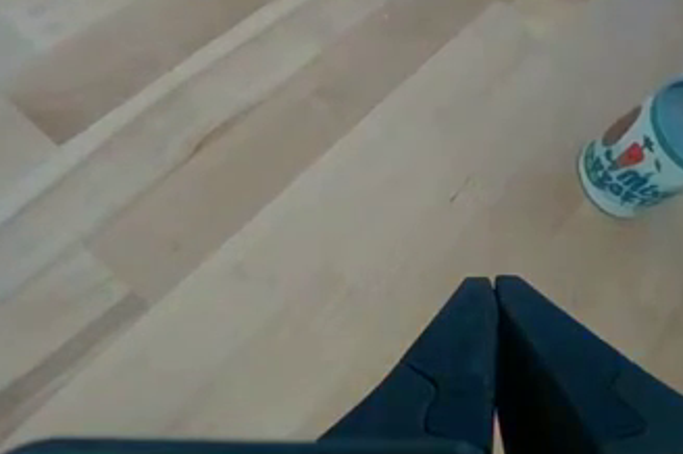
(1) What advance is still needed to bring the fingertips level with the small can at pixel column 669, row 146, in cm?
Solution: Estimated 28.7 cm.
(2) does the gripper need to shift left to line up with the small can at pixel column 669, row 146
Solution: Nope
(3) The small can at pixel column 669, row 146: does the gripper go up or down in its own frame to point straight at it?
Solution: Shift down.
